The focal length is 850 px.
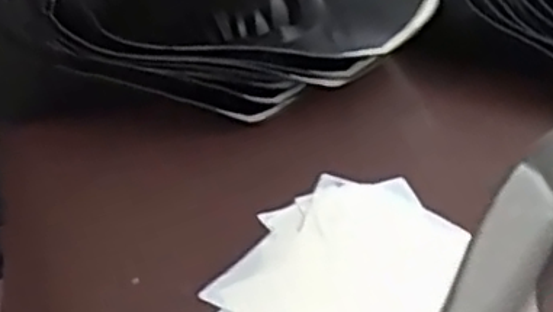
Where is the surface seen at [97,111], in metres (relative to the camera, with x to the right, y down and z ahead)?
(-0.117, -0.030, 0.554)

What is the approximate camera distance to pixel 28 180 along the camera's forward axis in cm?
58.2

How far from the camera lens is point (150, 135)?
566mm

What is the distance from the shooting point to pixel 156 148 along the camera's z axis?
1.866 feet

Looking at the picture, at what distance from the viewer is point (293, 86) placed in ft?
1.859

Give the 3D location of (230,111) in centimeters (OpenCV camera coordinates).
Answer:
(-3.1, -3.0, 56.3)

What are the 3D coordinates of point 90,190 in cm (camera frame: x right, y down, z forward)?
(-12.7, 2.3, 58.2)

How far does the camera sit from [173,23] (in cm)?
66.0

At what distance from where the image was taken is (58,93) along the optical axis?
0.539 metres

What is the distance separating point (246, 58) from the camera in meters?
0.538

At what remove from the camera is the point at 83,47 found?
1.705 ft

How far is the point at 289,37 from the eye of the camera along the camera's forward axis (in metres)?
0.581
